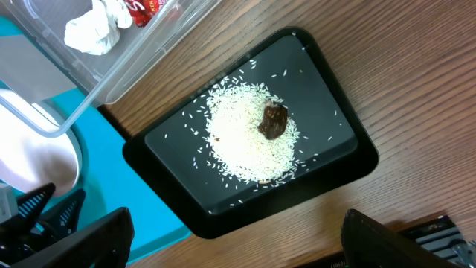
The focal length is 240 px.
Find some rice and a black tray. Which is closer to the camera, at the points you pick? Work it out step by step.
Rice: at (255, 158), depth ≈ 33.0 cm
Black tray: at (204, 203), depth ≈ 38.2 cm
Depths: 33.0 < 38.2
Closer to the camera: rice
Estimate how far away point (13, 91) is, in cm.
24.0
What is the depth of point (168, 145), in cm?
34.5
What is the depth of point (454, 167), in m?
0.292
